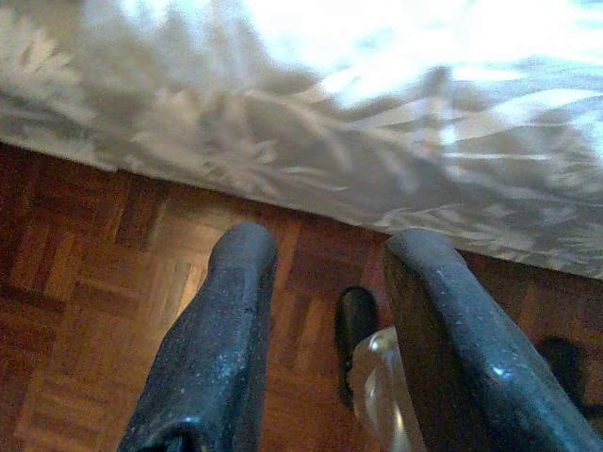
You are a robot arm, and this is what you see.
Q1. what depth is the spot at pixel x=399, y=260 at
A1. 9.2 centimeters

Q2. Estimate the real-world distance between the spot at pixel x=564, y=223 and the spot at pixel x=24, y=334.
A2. 84.4 centimeters

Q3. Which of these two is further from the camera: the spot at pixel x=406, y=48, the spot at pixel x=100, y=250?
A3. the spot at pixel x=100, y=250

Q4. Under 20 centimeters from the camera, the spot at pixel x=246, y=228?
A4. yes

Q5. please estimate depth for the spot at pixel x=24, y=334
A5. 69.0 centimeters

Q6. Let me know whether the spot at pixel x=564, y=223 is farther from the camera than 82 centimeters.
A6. no

